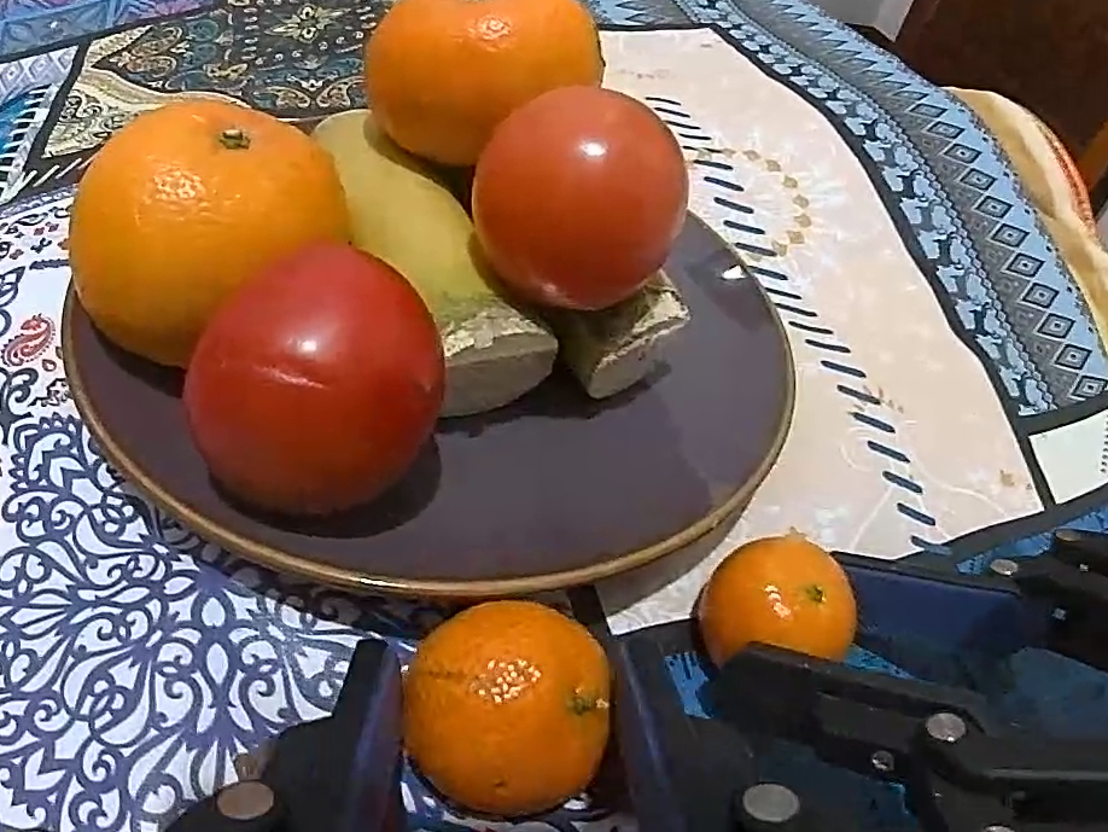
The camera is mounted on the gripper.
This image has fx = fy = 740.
> For a two-finger grasp, how wide is the big tomato at <313, 389>?
A. 3.1 centimetres B. 7.1 centimetres C. 4.7 centimetres
C.
